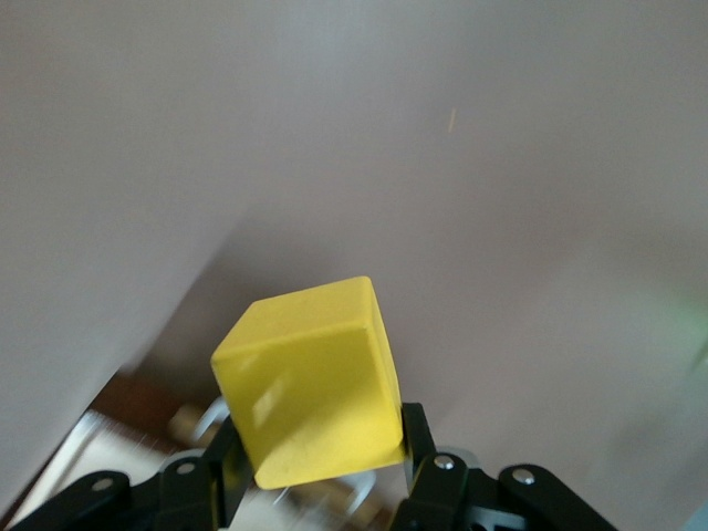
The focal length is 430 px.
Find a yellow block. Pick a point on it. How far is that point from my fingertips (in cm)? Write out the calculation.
Where the fingertips would meet: pixel (328, 423), depth ≈ 16.4 cm
Yellow block: pixel (303, 367), depth ≈ 13.0 cm
Ahead = object depth - fingertip depth = 13.0 - 16.4 = -3.4 cm
Right of the fingertips ≈ -0.5 cm
Down from the fingertips ≈ -2.9 cm
Total distance = sqrt(ahead^2 + right^2 + down^2) = sqrt((-3.4)^2 + (-0.5)^2 + (-2.9)^2) = 4.5 cm
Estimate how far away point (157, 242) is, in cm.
44.3
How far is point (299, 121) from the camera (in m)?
0.433
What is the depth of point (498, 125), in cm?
46.2
